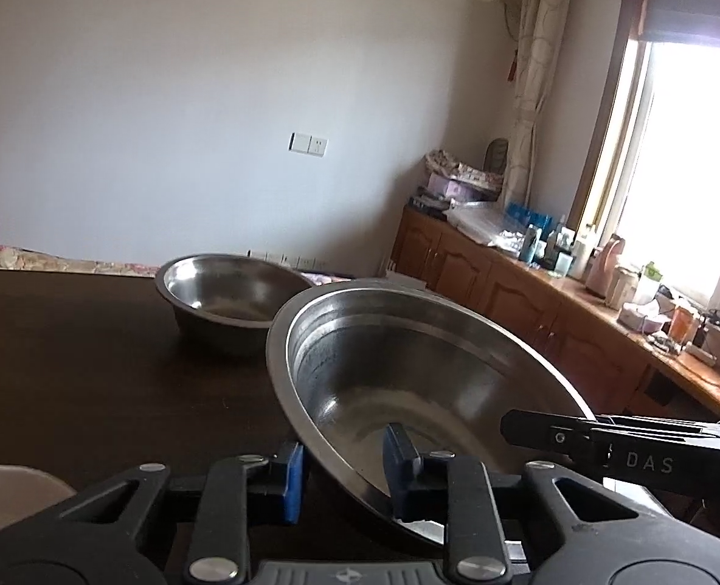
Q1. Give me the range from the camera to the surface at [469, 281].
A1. 1.76 metres

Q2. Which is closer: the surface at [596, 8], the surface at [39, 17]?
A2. the surface at [39, 17]

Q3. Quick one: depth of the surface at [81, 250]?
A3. 1.74 metres

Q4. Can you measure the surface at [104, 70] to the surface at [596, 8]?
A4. 2.14 metres

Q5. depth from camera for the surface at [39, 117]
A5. 1.45 metres

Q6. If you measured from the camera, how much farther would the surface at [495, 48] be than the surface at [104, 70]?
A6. 0.54 metres

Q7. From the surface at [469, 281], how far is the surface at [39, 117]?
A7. 1.93 metres

